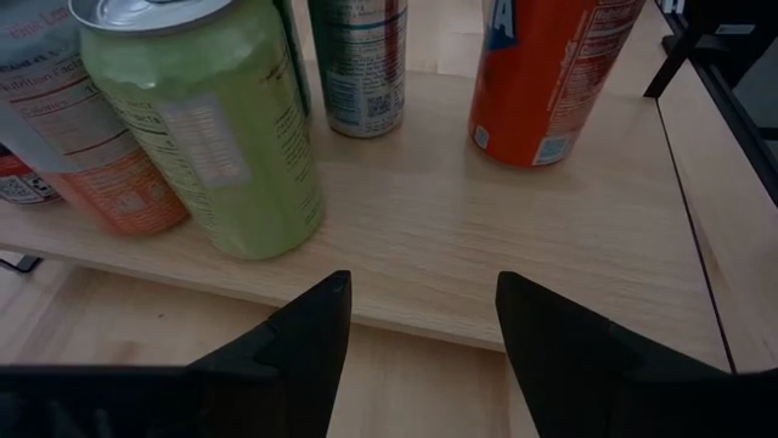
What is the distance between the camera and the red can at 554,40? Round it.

18cm

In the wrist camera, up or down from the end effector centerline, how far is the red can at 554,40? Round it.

Up by 7cm

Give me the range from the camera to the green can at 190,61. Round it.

12cm

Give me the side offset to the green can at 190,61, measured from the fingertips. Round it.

Left by 7cm

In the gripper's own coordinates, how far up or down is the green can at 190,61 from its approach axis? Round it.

Up by 6cm

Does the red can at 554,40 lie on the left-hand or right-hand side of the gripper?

Right

